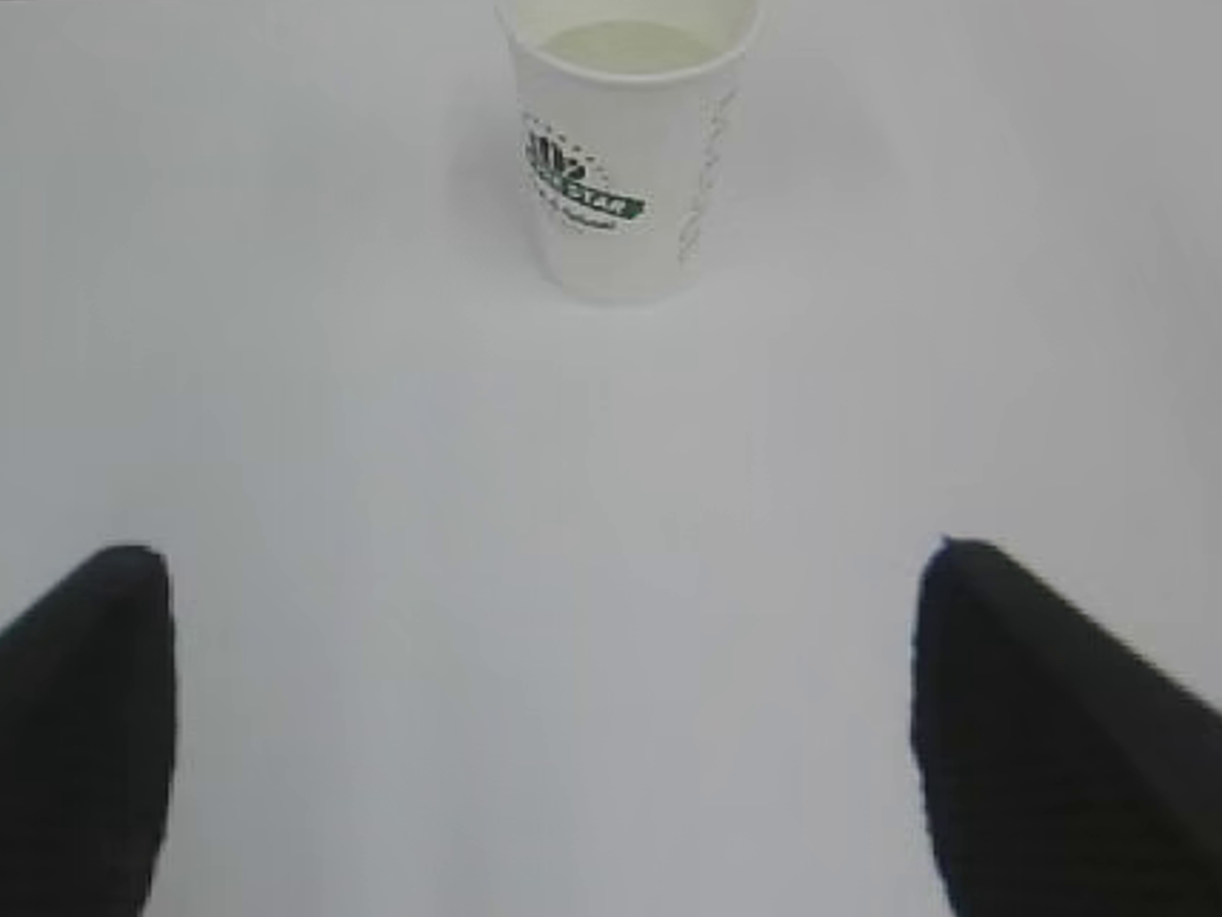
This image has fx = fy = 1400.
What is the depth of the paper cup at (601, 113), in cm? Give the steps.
True size ≈ 6.8 cm
Edge pixels: (528, 127), (735, 89)
Apparent size = √((735 − 528)² + (127 − 89)²) = 210 px
Distance = focal length × true size / apparent size = 1400 × 6.8 / 210 = 45.3 cm
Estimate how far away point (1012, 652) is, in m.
0.098
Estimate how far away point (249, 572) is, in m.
0.428
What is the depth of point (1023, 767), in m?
0.096
